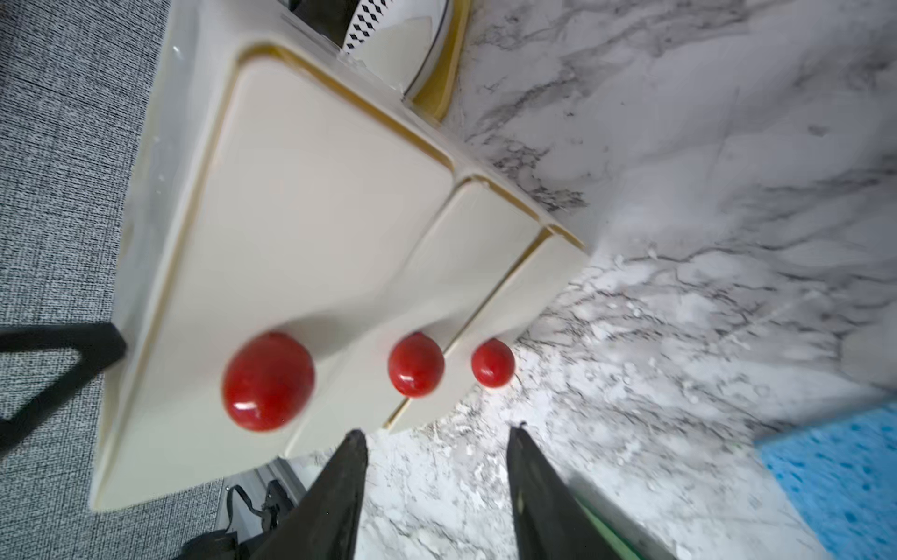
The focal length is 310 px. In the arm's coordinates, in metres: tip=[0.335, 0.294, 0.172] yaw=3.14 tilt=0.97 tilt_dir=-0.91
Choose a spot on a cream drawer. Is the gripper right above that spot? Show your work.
Cream drawer: pixel (315, 203)
Going straight down, the gripper lands at: (597, 399)
Error right in the image ≈ -0.012 m
Error up in the image ≈ 0.066 m
Image right, in the arm's axes = (cos(yaw), sin(yaw)) = (cos(3.14), sin(3.14)) = (-1.000, 0.002)
Image up, in the arm's axes = (-sin(yaw), cos(yaw)) = (-0.002, -1.000)
Move = error right × image right + error up × image up = -0.012 × (-1.000, 0.002) + 0.066 × (-0.002, -1.000) = (0.012, -0.066) m
Goal = tip + move = (0.335, 0.294) + (0.012, -0.066) = (0.347, 0.228) m
Distance to move = √(0.012² + (-0.066)²) = 0.067 m
Lined up (within 0.02 m)? 0.067 ≥ 0.02, so no
